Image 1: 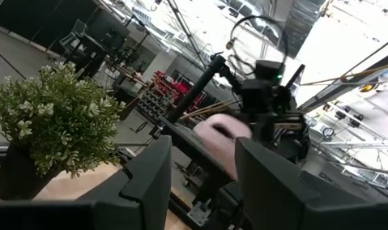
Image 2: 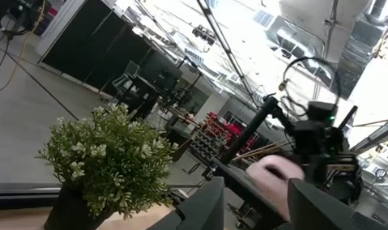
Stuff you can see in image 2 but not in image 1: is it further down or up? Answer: up
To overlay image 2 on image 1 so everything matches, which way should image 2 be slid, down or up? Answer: up
